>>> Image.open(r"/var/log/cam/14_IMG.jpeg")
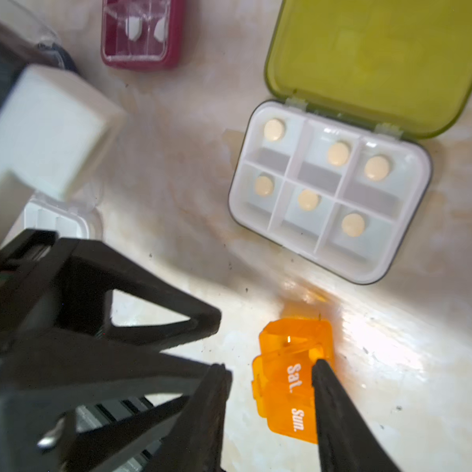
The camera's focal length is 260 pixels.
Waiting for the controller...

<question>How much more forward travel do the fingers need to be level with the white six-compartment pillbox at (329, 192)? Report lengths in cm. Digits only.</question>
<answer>7.7</answer>
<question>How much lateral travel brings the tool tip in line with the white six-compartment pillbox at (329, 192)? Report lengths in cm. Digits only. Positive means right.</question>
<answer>3.1</answer>
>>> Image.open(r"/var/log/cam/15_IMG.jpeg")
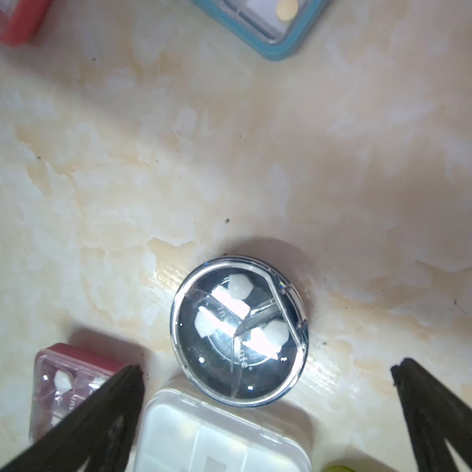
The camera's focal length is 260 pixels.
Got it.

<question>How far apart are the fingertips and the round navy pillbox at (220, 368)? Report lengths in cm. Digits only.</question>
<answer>6.4</answer>
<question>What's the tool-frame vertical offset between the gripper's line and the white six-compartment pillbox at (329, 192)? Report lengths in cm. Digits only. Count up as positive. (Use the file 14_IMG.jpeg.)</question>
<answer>4.1</answer>
